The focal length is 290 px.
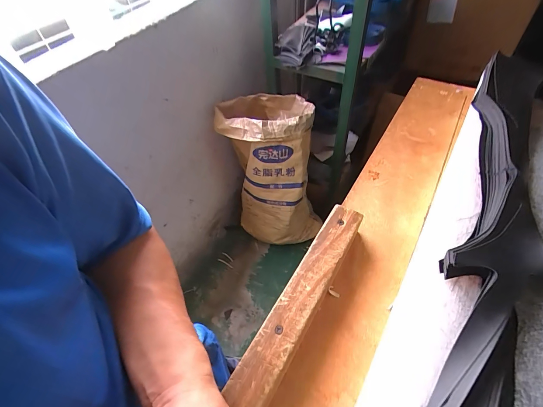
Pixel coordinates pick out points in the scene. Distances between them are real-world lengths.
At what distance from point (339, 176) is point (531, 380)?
1338 millimetres

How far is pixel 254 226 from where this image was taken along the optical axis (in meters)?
1.45

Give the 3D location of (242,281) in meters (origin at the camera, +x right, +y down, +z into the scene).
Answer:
(-0.139, 0.378, 1.422)

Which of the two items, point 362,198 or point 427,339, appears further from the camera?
point 362,198

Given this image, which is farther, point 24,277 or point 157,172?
point 157,172

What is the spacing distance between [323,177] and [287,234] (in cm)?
38.5

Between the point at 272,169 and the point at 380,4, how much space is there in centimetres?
80.2

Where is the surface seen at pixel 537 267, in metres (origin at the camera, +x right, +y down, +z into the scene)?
(0.255, 0.061, 0.282)

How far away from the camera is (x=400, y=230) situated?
0.41 meters

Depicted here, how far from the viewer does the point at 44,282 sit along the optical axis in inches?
6.57

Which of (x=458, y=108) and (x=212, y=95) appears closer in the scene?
(x=458, y=108)

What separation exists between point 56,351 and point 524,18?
1617 mm

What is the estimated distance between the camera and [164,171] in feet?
3.40

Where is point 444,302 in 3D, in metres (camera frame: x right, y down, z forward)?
(0.173, 0.099, 0.295)

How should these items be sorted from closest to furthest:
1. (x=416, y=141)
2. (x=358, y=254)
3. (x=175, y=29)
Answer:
(x=358, y=254) < (x=416, y=141) < (x=175, y=29)

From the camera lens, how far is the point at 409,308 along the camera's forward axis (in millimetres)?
298

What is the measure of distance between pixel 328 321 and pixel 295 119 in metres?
0.82

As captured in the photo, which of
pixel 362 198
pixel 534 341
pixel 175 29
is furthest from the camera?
pixel 175 29

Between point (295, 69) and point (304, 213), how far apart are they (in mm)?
626

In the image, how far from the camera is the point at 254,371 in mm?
272

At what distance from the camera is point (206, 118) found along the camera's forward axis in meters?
1.07

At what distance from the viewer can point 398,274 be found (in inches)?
14.42

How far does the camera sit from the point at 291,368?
0.31m
